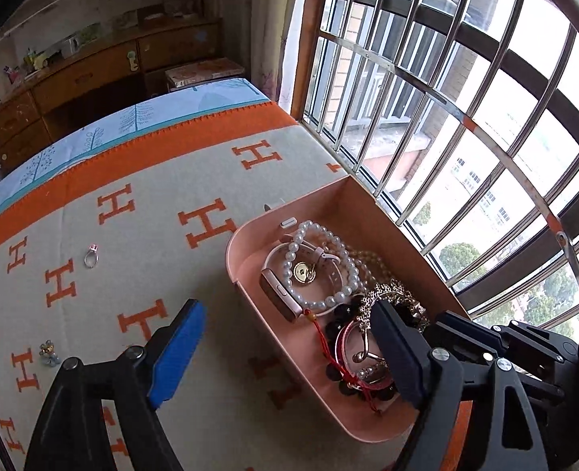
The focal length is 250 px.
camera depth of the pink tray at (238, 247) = 0.172 m.
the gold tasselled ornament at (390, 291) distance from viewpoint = 0.180 m.
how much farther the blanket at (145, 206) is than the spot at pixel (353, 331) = 0.059 m.
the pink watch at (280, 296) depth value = 0.167 m.
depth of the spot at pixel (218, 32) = 0.719 m.
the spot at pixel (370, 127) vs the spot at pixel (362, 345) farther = The spot at pixel (370, 127).
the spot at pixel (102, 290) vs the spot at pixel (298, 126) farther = The spot at pixel (298, 126).
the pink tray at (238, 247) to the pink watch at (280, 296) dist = 0.046 m.
